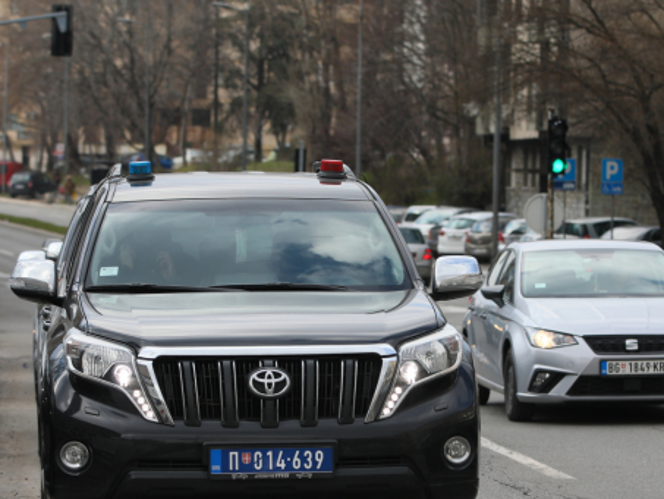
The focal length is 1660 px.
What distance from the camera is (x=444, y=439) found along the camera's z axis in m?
6.92

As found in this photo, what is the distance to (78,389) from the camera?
6.97 m

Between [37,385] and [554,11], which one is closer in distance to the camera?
[37,385]

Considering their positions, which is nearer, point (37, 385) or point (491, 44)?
point (37, 385)

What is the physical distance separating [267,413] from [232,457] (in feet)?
0.75

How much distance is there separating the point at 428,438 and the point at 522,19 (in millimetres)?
40075

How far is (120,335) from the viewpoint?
6980mm

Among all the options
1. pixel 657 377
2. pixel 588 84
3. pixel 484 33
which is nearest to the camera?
pixel 657 377

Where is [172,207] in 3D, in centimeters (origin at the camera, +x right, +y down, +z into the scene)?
(-79, -21, 827)

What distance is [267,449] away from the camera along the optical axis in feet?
22.2

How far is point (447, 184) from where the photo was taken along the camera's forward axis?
69928 mm

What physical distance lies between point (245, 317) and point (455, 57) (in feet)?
189

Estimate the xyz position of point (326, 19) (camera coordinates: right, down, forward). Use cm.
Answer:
(-25, -1013, 7368)

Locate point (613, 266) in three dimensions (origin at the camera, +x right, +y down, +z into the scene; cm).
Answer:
(258, 15, 1514)

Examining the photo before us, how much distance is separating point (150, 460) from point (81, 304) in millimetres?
1077

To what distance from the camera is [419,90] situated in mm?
71101

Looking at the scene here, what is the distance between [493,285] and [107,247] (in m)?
8.29

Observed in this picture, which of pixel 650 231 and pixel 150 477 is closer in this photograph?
pixel 150 477

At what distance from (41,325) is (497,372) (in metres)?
6.51

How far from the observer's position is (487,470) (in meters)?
11.1

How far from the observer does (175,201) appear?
8.30 meters

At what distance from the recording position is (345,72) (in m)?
73.3

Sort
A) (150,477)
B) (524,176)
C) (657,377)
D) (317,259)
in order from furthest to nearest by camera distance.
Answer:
(524,176) > (657,377) > (317,259) > (150,477)
